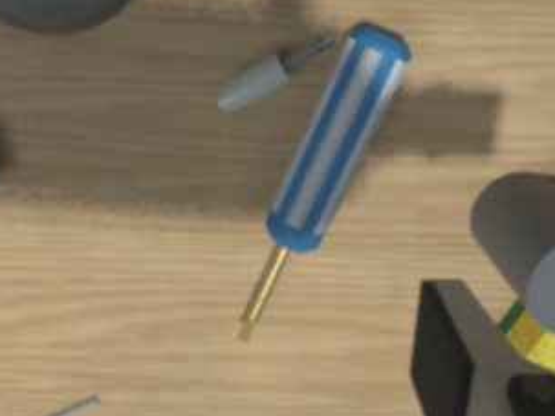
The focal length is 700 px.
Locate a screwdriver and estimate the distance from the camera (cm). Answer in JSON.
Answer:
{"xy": [332, 149], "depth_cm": 22.3}

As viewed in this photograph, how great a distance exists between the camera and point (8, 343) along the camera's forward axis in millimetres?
269

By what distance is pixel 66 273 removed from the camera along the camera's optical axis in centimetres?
25.8

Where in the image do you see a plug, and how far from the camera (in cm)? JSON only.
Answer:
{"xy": [264, 77], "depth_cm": 22.3}

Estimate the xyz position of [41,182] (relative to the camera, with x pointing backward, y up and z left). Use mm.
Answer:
(-243, 9, 83)

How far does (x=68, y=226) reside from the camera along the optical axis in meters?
0.25

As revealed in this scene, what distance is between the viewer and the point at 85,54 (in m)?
0.23

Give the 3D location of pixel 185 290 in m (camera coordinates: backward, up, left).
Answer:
(-0.265, -0.031, 0.035)

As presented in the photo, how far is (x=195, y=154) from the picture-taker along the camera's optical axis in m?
0.24

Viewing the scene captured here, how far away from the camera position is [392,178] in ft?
0.83

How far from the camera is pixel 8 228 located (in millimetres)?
249

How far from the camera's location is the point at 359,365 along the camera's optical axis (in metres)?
0.29
